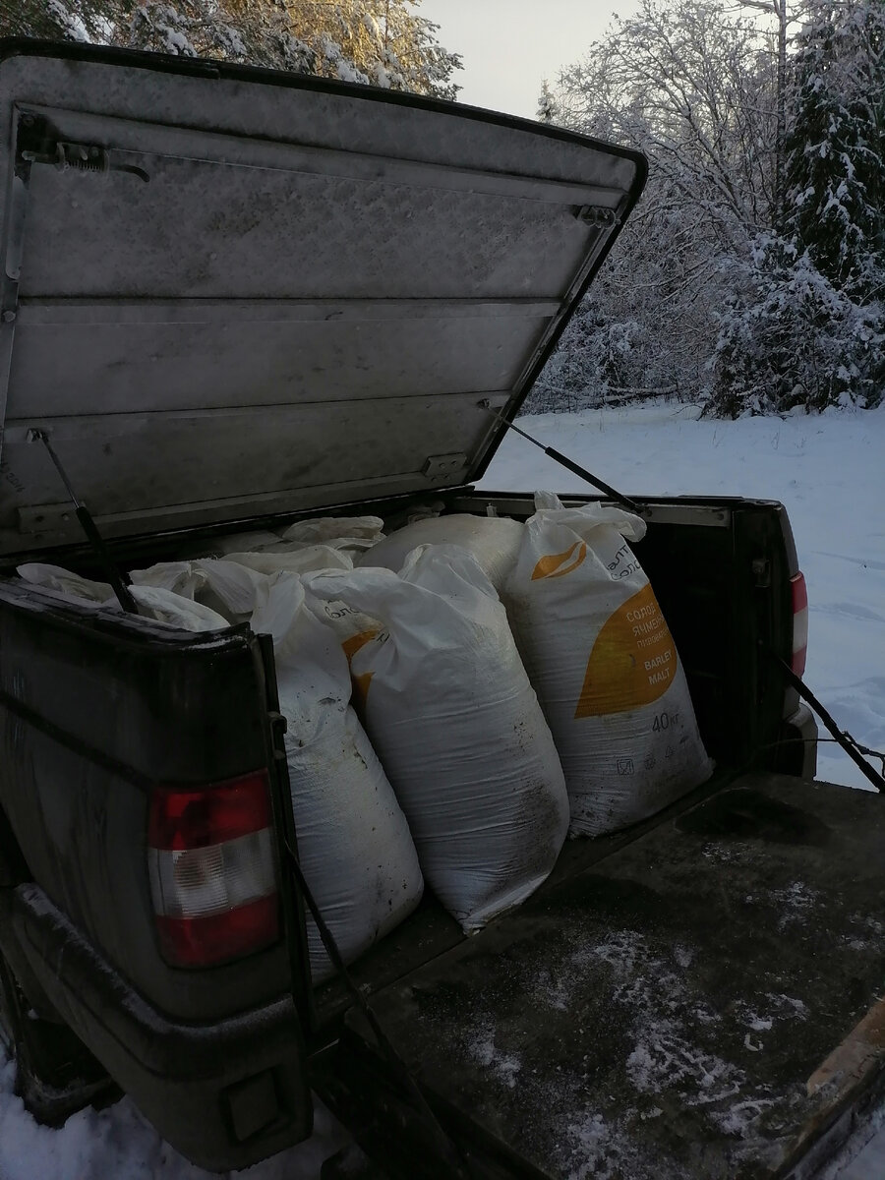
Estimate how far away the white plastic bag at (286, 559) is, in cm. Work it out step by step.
Edge pixels: (221, 560), (352, 567)
Actual span ≈ 38.4 cm
Span in pixels = √((352 − 221)² + (567 − 560)²) = 131 px
Focal length ≈ 870 px
Depth = focal length × actual span ÷ span in pixels = 870 × 38.4 ÷ 131 = 255.0 cm
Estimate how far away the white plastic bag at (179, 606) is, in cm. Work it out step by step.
Edge pixels: (129, 587), (227, 628)
Actual span ≈ 23.1 cm
Span in pixels = √((227 − 129)² + (628 − 587)²) = 106 px
Depth = focal length × actual span ÷ span in pixels = 870 × 23.1 ÷ 106 = 189.6 cm
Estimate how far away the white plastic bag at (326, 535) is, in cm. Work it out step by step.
Edge pixels: (280, 538), (382, 534)
Actual span ≈ 35.3 cm
Span in pixels = √((382 − 280)² + (538 − 534)²) = 102 px
Depth = focal length × actual span ÷ span in pixels = 870 × 35.3 ÷ 102 = 301.1 cm
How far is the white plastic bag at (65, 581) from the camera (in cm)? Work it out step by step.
Edge pixels: (18, 566), (114, 598)
Actual span ≈ 26.2 cm
Span in pixels = √((114 − 18)² + (598 − 566)²) = 101 px
Depth = focal length × actual span ÷ span in pixels = 870 × 26.2 ÷ 101 = 225.7 cm
